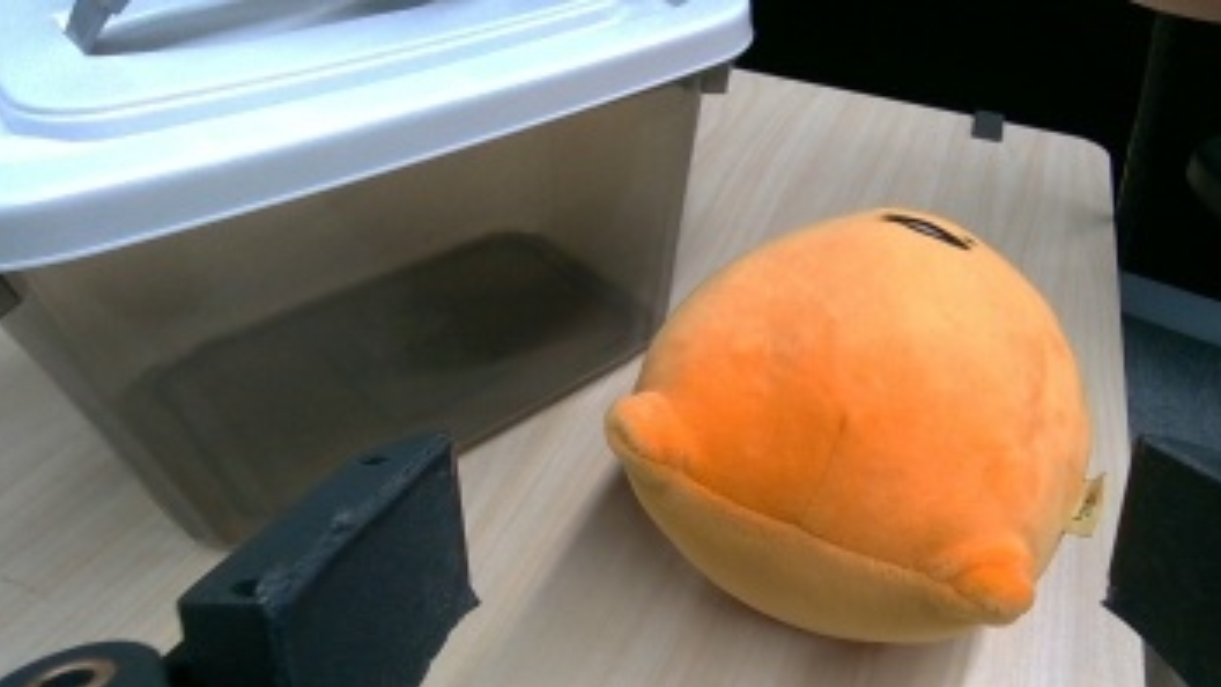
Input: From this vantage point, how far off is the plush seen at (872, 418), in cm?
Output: Approximately 17.3 cm
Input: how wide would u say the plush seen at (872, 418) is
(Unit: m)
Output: Approximately 0.114 m
